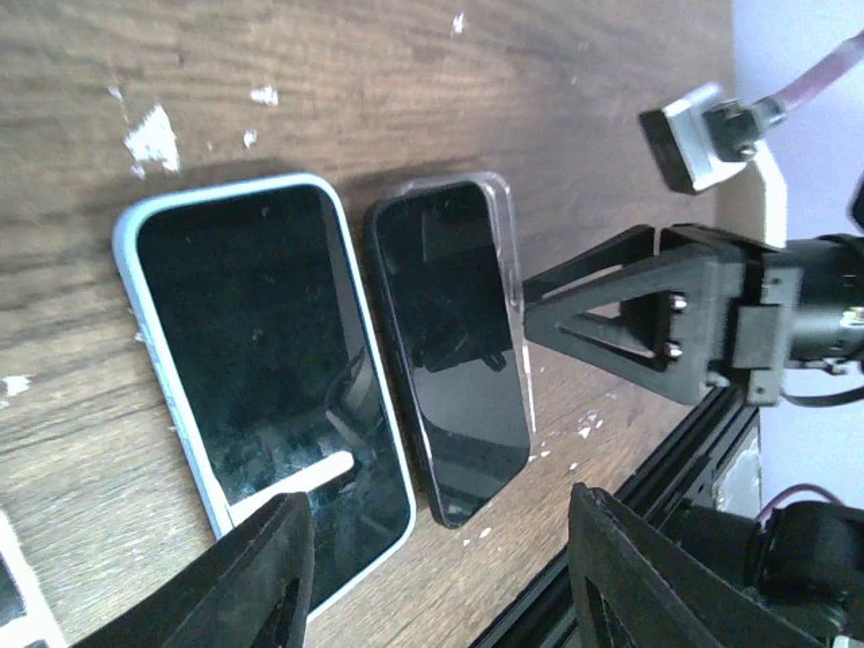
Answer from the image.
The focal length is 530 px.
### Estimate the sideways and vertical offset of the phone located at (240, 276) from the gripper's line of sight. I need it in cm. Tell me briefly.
You'd go 6.3 cm to the left and 1.6 cm up.

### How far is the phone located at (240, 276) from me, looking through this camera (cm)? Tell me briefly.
I'd estimate 16.7 cm.

